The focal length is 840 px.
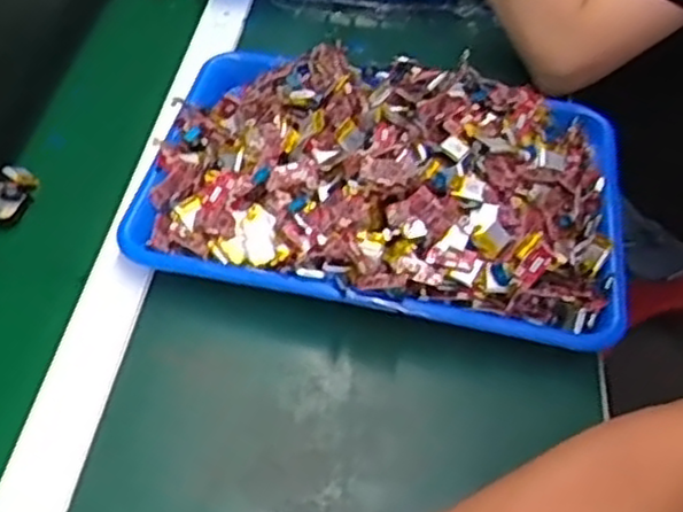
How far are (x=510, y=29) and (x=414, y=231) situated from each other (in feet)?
1.006

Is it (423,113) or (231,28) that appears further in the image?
(231,28)

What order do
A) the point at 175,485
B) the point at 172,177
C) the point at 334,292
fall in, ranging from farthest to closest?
1. the point at 172,177
2. the point at 334,292
3. the point at 175,485

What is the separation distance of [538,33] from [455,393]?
37.4 cm

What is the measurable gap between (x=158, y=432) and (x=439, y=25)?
49.8 centimetres

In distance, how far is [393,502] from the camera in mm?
464

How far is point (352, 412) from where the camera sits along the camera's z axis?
507 mm

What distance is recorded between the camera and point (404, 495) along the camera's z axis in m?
0.468

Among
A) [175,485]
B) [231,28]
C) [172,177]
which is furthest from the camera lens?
[231,28]

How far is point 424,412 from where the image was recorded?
513 mm

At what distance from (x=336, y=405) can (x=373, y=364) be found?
36 mm

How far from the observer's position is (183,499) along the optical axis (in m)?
0.455

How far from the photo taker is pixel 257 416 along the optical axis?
0.495 meters

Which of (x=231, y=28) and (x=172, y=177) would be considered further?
(x=231, y=28)

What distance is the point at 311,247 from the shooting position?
1.752 feet

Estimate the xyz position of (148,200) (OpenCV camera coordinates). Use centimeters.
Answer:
(-13.3, -3.8, 57.3)

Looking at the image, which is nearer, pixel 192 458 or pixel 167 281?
pixel 192 458

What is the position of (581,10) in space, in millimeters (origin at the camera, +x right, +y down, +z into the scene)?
(201, -205, 716)

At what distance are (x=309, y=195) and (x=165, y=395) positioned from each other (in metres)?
0.169

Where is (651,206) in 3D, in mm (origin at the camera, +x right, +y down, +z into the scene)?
(319, -52, 885)

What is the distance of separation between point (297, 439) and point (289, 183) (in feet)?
0.598

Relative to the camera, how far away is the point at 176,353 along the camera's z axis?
1.669 feet

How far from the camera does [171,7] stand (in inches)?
31.51
